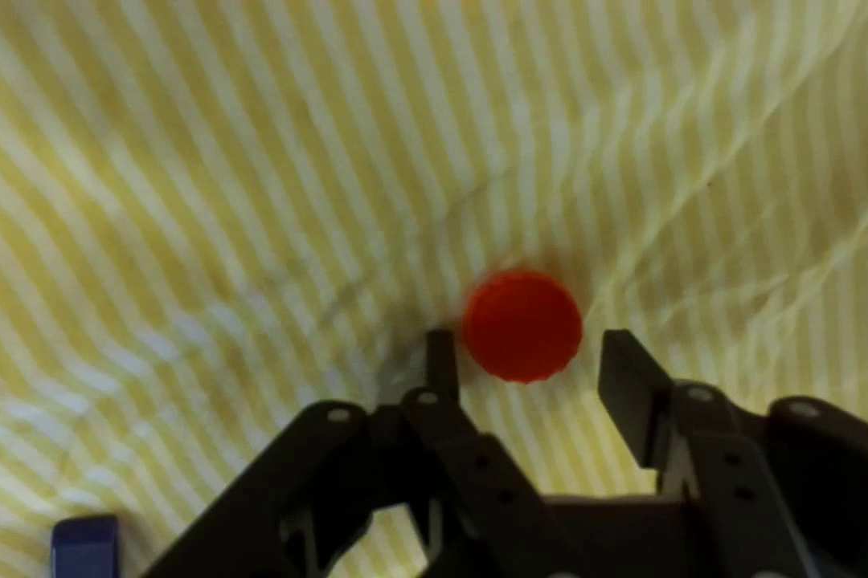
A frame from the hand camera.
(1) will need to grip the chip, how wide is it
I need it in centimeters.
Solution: 3.3
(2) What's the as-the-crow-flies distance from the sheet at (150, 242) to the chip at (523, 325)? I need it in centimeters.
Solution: 9.3
